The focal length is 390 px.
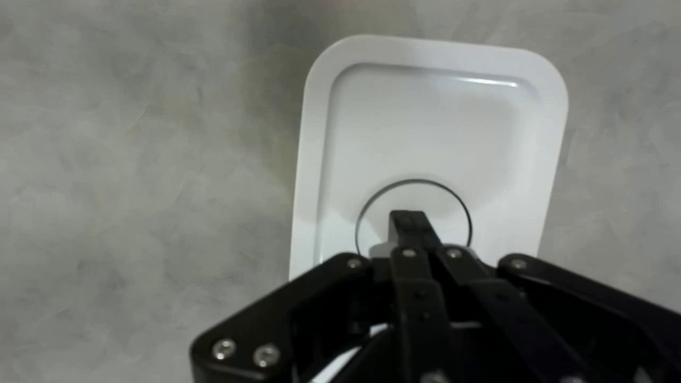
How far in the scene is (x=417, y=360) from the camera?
0.243 feet

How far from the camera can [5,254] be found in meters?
0.356

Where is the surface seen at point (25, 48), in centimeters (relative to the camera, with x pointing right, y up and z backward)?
(-25.1, 11.5, -30.9)

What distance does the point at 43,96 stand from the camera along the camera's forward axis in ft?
1.044

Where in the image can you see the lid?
(425, 132)

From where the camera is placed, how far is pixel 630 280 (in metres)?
0.339

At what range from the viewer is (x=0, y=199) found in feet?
1.122

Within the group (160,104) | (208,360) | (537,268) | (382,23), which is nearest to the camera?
(208,360)

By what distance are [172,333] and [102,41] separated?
26.2 centimetres

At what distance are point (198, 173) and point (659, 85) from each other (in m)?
0.373

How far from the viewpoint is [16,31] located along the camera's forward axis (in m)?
0.306

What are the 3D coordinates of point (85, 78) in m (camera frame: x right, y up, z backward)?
(-0.207, 0.092, -0.314)

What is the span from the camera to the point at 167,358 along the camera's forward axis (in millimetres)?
378

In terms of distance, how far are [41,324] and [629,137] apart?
546 millimetres

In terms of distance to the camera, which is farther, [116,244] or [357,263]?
[116,244]

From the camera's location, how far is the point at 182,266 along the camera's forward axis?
0.353m

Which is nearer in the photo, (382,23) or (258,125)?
(382,23)

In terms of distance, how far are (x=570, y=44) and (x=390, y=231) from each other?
238mm
